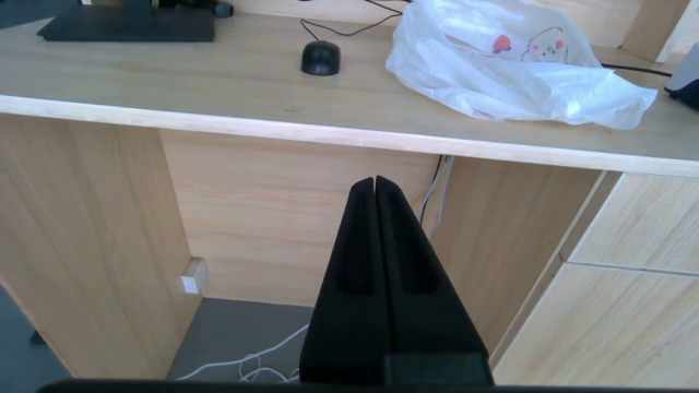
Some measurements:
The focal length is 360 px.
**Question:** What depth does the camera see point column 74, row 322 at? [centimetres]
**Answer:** Depth: 67.9 cm.

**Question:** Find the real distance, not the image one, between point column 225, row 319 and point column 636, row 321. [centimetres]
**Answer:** Straight line: 113.7 cm.

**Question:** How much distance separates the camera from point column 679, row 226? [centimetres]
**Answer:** Looks like 38.1 cm.

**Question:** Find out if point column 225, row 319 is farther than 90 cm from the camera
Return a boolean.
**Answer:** True

